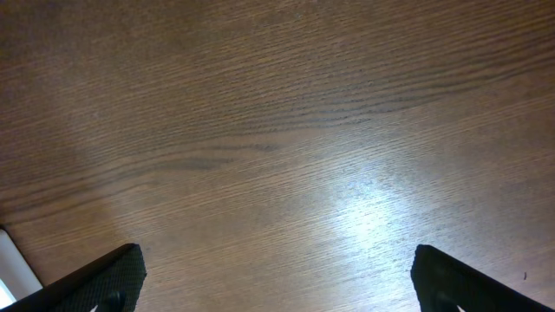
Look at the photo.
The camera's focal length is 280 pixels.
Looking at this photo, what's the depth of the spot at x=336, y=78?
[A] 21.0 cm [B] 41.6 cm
[A]
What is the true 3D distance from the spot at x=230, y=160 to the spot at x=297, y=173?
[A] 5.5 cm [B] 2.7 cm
[A]
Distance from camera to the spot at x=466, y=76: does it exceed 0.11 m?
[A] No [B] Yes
[B]
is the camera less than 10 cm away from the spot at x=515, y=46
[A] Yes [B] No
[B]
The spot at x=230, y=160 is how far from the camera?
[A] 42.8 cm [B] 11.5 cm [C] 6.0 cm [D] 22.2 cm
[D]
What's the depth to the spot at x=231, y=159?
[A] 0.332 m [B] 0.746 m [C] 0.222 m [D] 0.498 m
[C]
